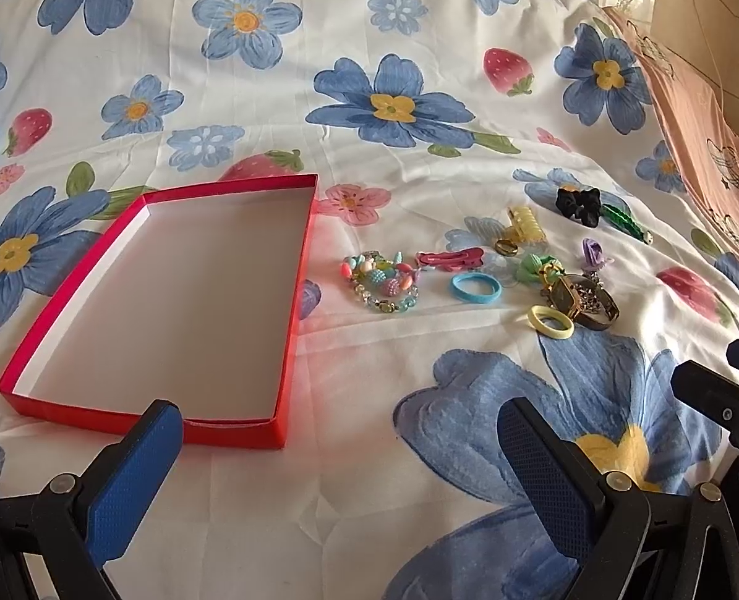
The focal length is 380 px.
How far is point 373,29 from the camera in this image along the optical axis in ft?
1.83

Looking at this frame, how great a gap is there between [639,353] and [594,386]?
0.06 m

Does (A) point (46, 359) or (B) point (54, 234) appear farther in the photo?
(B) point (54, 234)

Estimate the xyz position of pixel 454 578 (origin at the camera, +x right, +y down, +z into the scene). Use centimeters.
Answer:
(4.0, 12.3, 13.3)

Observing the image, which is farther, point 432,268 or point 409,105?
point 409,105

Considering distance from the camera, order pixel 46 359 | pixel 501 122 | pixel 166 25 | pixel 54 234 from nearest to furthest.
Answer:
pixel 46 359 < pixel 54 234 < pixel 166 25 < pixel 501 122

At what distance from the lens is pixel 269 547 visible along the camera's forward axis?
13.4 centimetres

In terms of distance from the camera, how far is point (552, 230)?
1.242 feet

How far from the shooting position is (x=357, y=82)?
583mm

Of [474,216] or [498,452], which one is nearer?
[498,452]

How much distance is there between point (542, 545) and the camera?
142mm

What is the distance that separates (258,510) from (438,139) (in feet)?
1.78

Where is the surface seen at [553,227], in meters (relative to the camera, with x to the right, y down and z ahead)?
(0.203, -0.078, 0.380)

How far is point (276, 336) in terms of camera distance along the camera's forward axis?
0.801 ft

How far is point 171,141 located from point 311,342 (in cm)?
41.4

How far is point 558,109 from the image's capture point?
2.162 ft

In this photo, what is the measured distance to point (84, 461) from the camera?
14.5cm

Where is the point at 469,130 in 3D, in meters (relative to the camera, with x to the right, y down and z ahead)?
(0.171, -0.281, 0.578)

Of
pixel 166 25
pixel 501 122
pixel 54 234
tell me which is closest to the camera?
pixel 54 234

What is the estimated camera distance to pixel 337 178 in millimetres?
421

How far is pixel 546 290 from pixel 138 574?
33.8 centimetres

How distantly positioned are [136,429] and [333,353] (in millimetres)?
158
